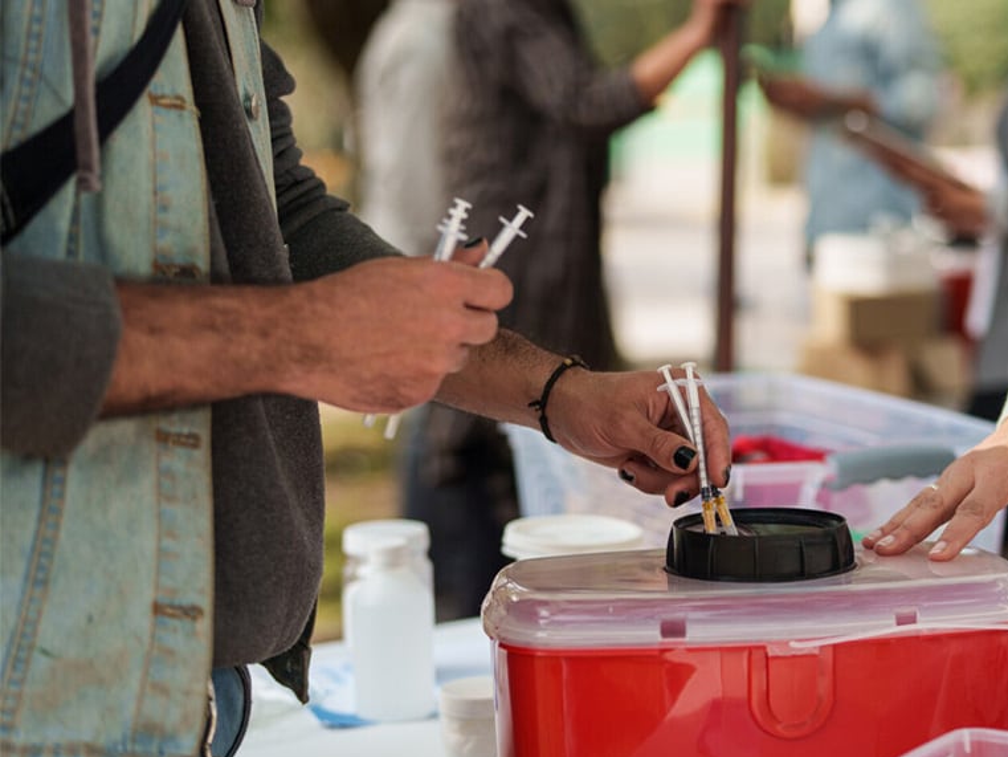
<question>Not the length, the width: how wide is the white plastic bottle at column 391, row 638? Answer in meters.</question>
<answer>I'd estimate 0.054m.</answer>
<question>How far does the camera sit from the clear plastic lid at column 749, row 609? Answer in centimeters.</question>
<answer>130.0cm from the camera.</answer>
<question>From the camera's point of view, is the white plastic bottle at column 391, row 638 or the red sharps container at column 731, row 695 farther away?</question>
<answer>That would be the white plastic bottle.</answer>
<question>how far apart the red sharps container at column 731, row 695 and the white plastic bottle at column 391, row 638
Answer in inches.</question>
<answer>Around 18.6in, point to point.</answer>
